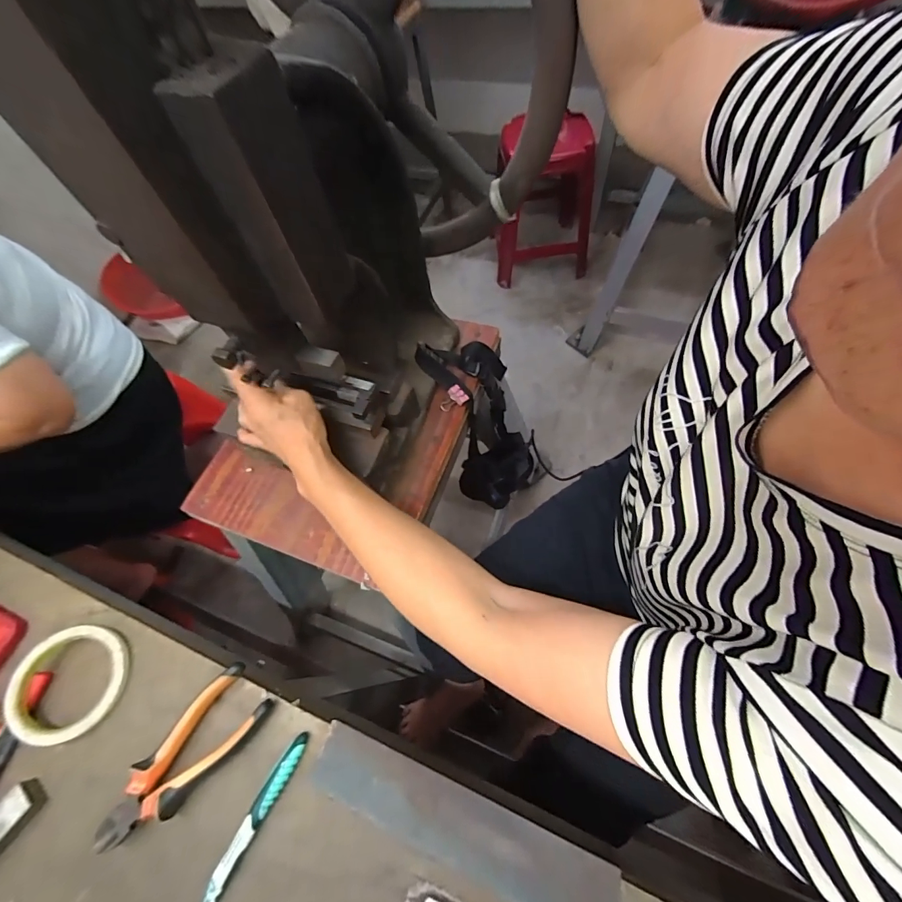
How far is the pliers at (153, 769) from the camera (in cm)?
35.0
